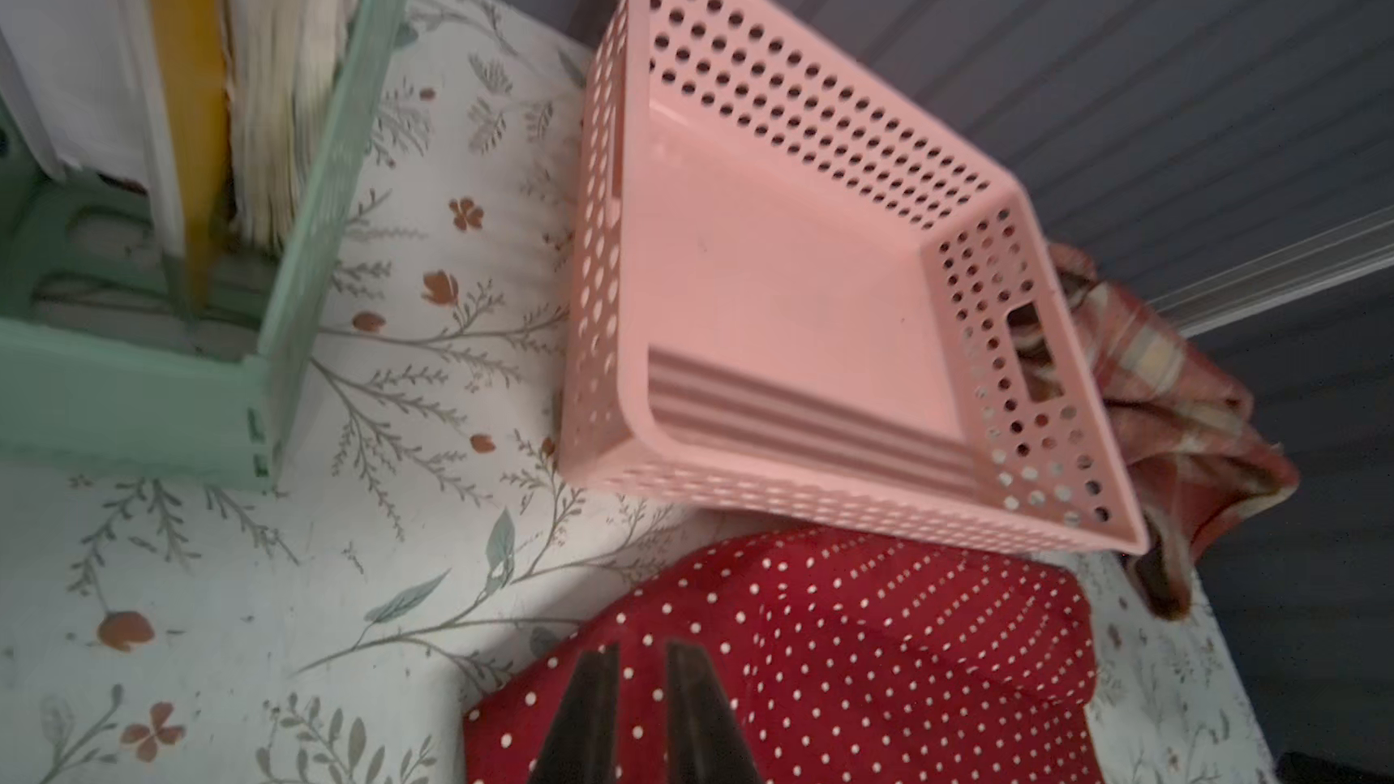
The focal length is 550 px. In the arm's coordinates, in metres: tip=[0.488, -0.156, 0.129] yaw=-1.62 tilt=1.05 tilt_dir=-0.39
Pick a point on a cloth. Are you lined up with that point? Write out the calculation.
Cloth: at (903, 661)
Where the gripper would land, going straight down: (461, 675)
Gap right in the image ≈ 0.212 m
Gap up in the image ≈ 0.005 m
Image right, in the arm's axes = (cos(yaw), sin(yaw)) = (cos(-1.62), sin(-1.62)) = (-0.049, -0.999)
Image up, in the arm's axes = (-sin(yaw), cos(yaw)) = (0.999, -0.049)
Move = gap right · image right + gap up · image up = 0.212 · (-0.049, -0.999) + 0.005 · (0.999, -0.049) = (-0.005, -0.212) m
New position = tip + move = (0.488, -0.156) + (-0.005, -0.212) = (0.483, -0.368) m
Length of the move = √((-0.005)² + (-0.212)²) = 0.212 m
Lined up (within 0.02 m)? 0.212 ≥ 0.02, so no
